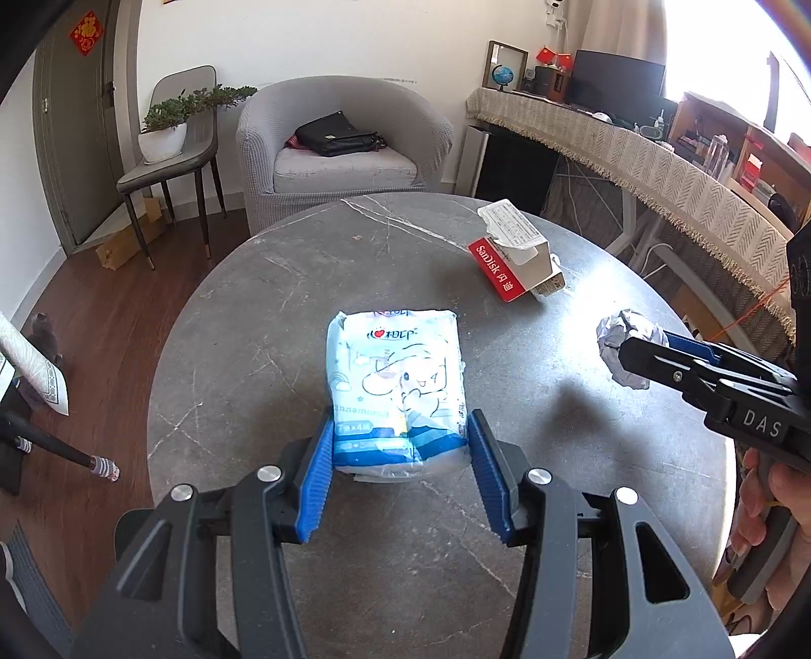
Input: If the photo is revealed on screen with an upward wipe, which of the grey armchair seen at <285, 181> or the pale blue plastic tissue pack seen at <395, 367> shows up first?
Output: the pale blue plastic tissue pack
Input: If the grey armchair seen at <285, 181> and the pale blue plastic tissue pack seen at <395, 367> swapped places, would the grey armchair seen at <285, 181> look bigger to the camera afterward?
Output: yes
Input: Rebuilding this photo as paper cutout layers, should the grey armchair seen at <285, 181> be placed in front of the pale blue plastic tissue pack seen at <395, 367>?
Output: no
